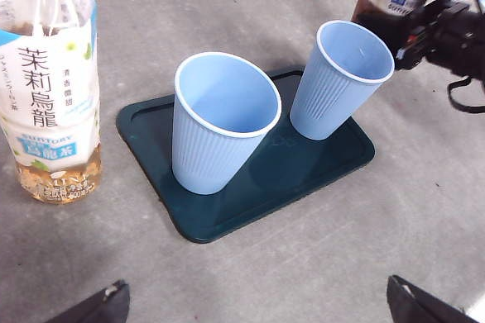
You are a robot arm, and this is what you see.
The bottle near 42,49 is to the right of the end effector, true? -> no
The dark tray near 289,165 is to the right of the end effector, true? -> yes
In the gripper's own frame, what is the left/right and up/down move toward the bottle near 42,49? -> Go 108mm left and 75mm up.
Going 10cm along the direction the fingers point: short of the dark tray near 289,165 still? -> yes
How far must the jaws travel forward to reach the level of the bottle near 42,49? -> It's 95mm.
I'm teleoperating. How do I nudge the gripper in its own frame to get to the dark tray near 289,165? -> You'd move 32mm right, 39mm down and 295mm forward.
